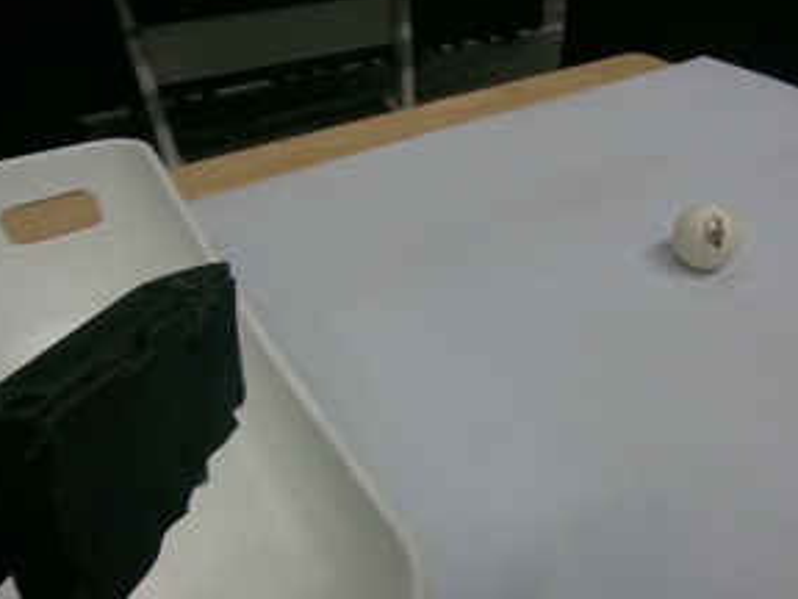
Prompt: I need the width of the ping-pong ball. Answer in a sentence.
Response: Width-wise, the ping-pong ball comes in at 3.8 cm.

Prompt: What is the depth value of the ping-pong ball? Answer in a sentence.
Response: From where the picture was taken, the ping-pong ball is about 35.2 cm away.

